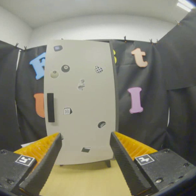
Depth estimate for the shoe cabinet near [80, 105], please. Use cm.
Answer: 45.3 centimetres.
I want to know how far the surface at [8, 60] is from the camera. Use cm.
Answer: 77.5 centimetres.
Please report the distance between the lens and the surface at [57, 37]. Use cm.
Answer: 114.2 centimetres.
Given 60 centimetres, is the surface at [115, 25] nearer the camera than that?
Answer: No.
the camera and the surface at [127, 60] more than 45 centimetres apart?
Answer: Yes.
